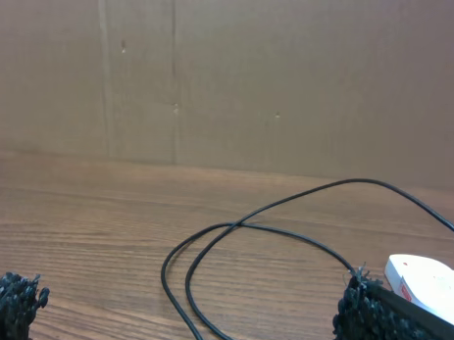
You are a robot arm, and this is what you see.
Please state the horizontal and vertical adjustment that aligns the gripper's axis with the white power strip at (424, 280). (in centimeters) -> right: 21.2 centimeters; down: 13.6 centimeters
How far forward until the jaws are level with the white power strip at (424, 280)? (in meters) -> 0.151 meters
